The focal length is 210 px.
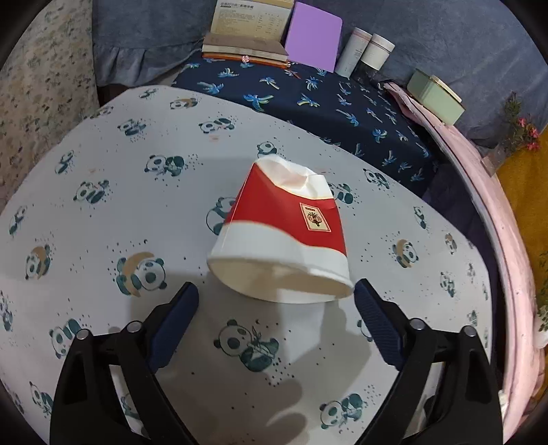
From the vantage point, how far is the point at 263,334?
0.11m

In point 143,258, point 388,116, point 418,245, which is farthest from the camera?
point 388,116

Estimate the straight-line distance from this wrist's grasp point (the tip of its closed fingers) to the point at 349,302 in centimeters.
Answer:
5.8

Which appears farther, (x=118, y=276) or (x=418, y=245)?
(x=418, y=245)

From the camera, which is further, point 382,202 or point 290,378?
point 382,202

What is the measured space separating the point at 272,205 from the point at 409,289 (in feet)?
0.48

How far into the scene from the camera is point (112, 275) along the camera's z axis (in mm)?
100

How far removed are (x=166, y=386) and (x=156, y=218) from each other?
108 mm

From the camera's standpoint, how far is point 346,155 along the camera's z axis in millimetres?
225

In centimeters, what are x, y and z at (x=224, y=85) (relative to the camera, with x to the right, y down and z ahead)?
(-8.5, -23.4, 29.7)

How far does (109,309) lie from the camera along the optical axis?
8.9 centimetres

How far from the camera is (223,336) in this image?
0.10 m

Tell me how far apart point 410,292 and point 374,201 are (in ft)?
0.32

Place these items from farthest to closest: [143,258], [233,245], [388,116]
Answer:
1. [388,116]
2. [143,258]
3. [233,245]

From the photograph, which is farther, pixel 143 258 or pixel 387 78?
pixel 387 78

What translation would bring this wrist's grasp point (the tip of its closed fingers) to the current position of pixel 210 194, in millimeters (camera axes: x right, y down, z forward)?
(-47, -55, 20)

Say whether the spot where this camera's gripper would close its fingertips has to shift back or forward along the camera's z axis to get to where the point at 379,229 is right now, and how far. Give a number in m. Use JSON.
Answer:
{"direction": "forward", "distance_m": 0.047}

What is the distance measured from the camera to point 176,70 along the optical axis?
462mm

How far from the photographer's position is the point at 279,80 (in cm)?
36.0

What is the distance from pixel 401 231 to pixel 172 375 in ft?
0.74

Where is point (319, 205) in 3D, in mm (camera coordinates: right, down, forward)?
(28, -11, 131)

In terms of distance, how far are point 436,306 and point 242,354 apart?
0.19 m

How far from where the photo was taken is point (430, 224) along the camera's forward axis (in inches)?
8.26

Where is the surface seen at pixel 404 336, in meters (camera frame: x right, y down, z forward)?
(0.051, 0.045, 0.062)

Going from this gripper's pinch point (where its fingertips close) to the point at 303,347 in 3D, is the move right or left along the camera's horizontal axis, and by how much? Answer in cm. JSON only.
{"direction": "right", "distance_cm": 1.8}

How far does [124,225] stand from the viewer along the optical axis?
11.9cm

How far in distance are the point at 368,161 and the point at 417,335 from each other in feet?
1.50
